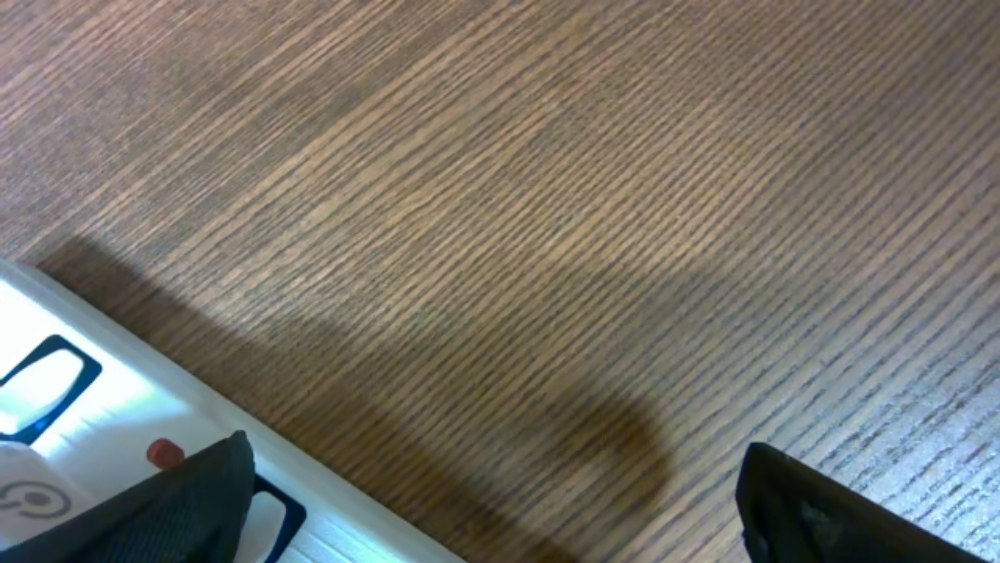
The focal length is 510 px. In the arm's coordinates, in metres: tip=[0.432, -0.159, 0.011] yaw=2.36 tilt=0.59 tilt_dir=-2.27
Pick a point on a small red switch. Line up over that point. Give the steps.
Small red switch: at (161, 454)
Spot straight below the gripper: (500, 446)
Error right in the image ≈ -0.069 m
Error up in the image ≈ 0.000 m
Image right, in the arm's axes = (cos(yaw), sin(yaw)) = (cos(2.36), sin(2.36)) = (-0.710, 0.704)
Image up, in the arm's axes = (-sin(yaw), cos(yaw)) = (-0.704, -0.710)
Move = error right × image right + error up × image up = -0.069 × (-0.710, 0.704) + 0.000 × (-0.704, -0.710) = (0.049, -0.049) m
Goal = tip + move = (0.432, -0.159) + (0.049, -0.049) = (0.481, -0.208) m
Distance to move = √(0.049² + (-0.049)²) = 0.069 m
Lined up already (within 0.02 m)? 0.069 ≥ 0.02, so no
